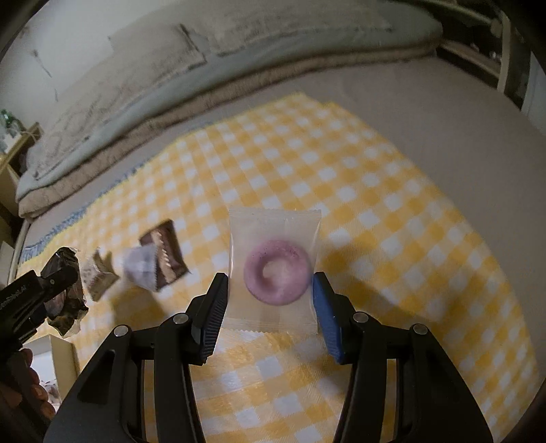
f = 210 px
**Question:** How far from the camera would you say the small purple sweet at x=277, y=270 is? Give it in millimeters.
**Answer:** 119

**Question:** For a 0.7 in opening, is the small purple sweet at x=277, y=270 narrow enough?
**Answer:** no

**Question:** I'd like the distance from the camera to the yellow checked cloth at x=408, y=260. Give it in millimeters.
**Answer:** 169

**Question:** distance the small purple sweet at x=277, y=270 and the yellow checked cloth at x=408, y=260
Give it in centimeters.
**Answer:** 14.0

